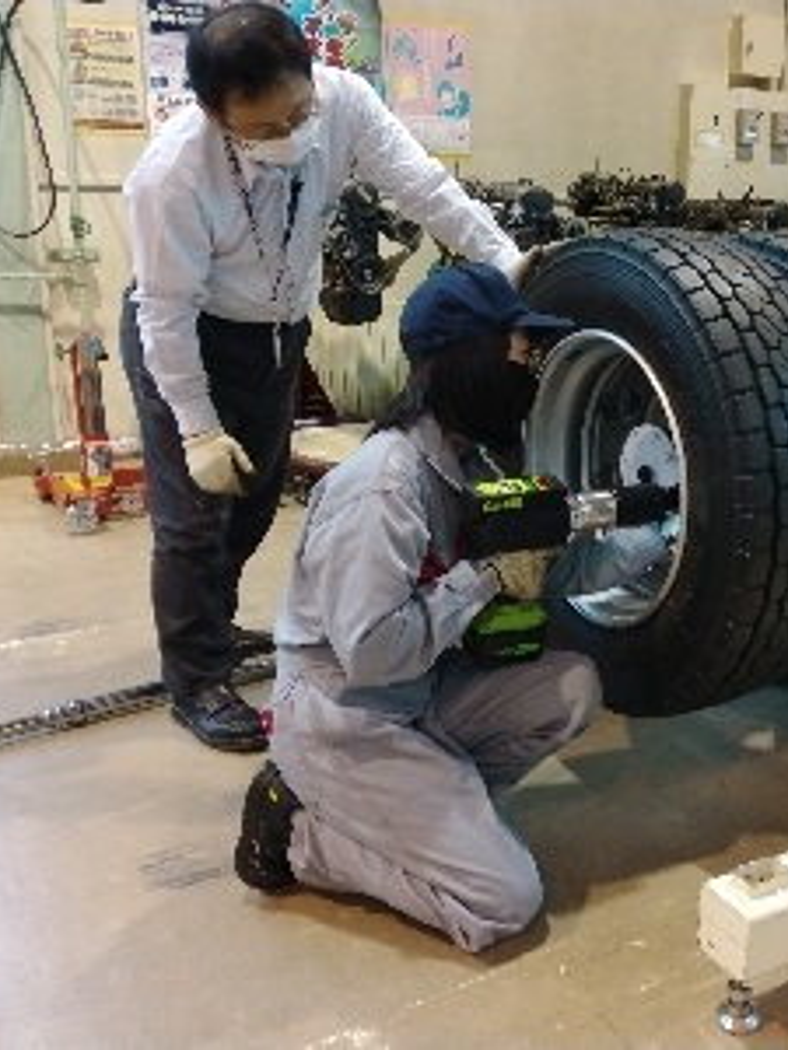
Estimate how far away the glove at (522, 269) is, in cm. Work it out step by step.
Edges: (505, 276), (544, 248)
Real span ≈ 10.5 cm
Span in pixels = √((544 - 505)² + (276 - 248)²) = 48 px
Focal length ≈ 1090 px
Depth = focal length · real span / span in pixels = 1090 · 10.5 / 48 = 238.4 cm
